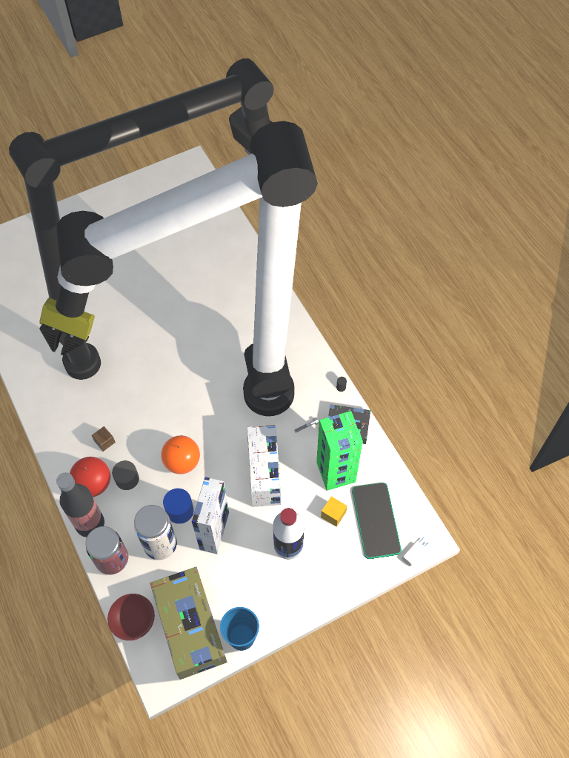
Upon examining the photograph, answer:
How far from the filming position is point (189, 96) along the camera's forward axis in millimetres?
1535

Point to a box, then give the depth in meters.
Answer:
[210,515], 1.655 meters

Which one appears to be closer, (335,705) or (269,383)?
(269,383)

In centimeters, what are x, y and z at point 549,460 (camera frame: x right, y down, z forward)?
(73.4, 22.7, 251.0)

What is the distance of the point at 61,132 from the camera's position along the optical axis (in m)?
3.149

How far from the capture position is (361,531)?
71.26 inches

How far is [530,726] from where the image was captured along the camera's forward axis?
7.280 ft

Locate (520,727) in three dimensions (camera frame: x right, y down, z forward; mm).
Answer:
(578, 854, 2218)

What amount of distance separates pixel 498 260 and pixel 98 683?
5.671ft

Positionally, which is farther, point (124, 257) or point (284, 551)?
point (124, 257)

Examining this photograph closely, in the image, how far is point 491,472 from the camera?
2.537 m

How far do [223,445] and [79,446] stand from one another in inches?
11.94

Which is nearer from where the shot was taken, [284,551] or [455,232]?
[284,551]

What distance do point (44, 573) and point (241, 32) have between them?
2113 millimetres

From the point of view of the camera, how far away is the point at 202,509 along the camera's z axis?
166.0 centimetres

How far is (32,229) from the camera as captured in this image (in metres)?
2.184

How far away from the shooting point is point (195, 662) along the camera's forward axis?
64.44 inches

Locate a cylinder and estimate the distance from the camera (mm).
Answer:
[178,505], 1791 mm

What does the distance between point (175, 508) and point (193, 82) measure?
1984 mm
